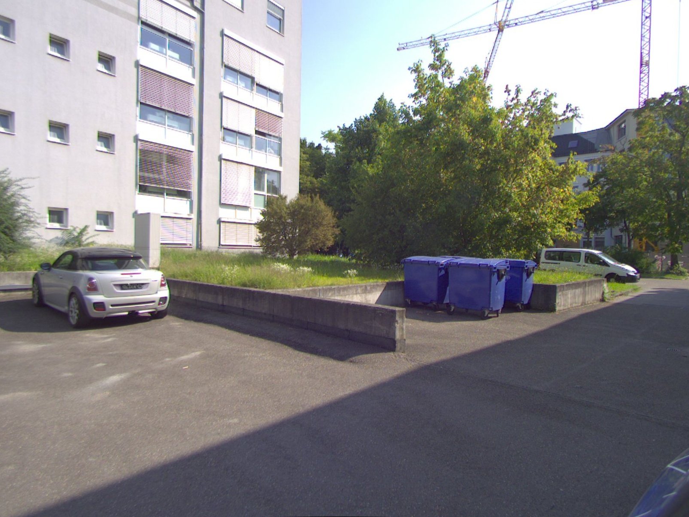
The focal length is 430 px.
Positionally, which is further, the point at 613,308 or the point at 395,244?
the point at 395,244

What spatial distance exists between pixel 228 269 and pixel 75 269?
2.99 m

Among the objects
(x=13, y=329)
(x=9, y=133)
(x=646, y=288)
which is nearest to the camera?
(x=13, y=329)

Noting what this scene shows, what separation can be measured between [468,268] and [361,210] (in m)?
7.20

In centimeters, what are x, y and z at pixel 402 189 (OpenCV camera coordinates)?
(206, -237, 1526)

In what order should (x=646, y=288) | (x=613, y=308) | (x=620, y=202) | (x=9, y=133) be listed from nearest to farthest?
(x=613, y=308) → (x=9, y=133) → (x=646, y=288) → (x=620, y=202)

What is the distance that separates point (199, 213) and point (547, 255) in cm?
1937

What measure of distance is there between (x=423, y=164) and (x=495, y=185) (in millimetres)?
3278

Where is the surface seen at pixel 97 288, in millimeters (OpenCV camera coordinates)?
(-4393, 519, 7538)

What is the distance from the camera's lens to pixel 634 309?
12.1m

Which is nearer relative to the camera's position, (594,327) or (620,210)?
(594,327)

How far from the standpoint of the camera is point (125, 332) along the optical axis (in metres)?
7.25

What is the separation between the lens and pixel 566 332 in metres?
8.39

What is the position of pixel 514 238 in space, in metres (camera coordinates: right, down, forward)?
(6.36, -0.73, 16.07)

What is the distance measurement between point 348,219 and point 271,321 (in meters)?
9.66

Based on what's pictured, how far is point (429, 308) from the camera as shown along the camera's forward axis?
11.0 m

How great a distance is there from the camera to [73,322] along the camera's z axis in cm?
762

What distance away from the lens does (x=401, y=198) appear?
606 inches

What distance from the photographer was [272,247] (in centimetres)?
1930

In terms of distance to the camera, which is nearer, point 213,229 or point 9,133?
point 9,133

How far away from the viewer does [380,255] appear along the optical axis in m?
16.0

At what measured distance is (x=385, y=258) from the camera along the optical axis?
631 inches

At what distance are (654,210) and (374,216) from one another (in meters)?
29.6
